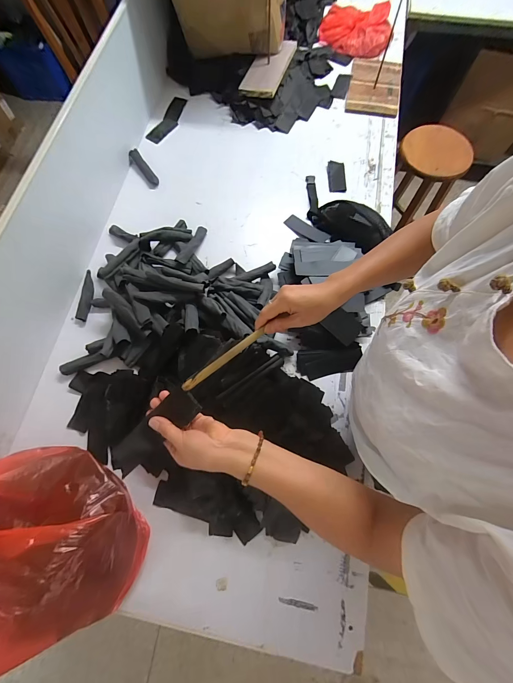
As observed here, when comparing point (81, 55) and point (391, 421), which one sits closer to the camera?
point (391, 421)

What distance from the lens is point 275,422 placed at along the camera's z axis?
561mm

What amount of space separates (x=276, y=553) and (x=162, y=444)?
15.98 inches

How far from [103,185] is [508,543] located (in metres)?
1.205

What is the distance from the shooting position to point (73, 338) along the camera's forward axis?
77.4cm

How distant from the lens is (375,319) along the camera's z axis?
0.787 m

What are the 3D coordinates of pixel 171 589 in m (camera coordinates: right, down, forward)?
(-0.179, 0.526, 0.595)

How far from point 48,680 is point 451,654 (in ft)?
5.876

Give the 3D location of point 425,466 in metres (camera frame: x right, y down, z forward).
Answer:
(0.150, 0.111, 0.249)

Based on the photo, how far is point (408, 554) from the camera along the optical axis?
0.273 meters

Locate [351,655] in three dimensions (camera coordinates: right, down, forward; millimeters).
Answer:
(185, 615, 549)

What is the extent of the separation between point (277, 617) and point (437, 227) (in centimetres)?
77.7

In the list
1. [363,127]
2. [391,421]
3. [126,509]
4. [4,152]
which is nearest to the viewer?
[391,421]

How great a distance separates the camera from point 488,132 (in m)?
1.524

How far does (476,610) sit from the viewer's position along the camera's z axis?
8.04 inches

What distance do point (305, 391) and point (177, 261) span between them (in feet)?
1.664

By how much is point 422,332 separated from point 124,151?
110.3 centimetres

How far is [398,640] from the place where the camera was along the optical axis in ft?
4.042

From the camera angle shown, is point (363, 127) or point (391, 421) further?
point (363, 127)

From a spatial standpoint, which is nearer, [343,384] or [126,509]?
[126,509]

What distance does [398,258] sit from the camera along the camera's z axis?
43.3cm

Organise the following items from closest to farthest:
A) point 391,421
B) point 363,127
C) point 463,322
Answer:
point 463,322 < point 391,421 < point 363,127

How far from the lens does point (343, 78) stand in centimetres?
108.7
